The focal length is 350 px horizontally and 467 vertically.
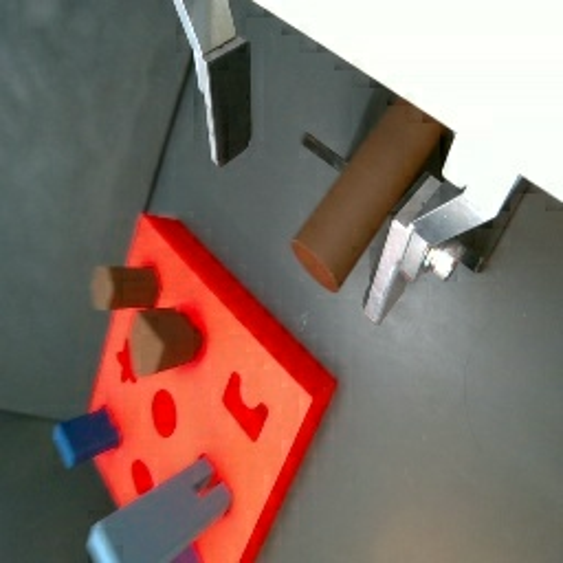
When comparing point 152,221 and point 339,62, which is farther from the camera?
point 152,221

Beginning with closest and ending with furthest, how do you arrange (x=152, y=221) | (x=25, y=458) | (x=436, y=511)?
(x=436, y=511)
(x=152, y=221)
(x=25, y=458)

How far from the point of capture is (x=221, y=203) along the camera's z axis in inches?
14.38

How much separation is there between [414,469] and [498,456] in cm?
5.8

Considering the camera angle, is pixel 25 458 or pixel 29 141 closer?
pixel 29 141

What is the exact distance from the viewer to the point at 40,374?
18.49 inches

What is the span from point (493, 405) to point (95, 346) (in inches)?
18.30

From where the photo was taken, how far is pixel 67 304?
0.45m

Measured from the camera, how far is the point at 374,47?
2.97 inches

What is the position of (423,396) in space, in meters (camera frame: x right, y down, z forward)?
(0.113, 0.064, 0.260)

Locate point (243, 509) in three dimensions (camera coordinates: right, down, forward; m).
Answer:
(-0.027, 0.144, 0.292)

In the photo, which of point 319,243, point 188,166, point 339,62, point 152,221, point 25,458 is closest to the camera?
point 319,243

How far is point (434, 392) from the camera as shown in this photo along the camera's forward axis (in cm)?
25.6

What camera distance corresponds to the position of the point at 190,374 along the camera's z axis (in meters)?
0.32

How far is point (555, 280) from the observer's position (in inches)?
8.58

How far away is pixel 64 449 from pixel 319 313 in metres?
0.28

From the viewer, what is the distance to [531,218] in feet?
0.73

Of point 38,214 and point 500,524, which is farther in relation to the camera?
point 38,214

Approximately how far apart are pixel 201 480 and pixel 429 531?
187 millimetres

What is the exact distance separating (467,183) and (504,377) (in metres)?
0.19

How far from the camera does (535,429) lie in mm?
224

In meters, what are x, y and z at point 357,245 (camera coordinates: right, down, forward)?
(0.045, -0.016, 0.190)

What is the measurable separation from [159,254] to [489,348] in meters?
0.29
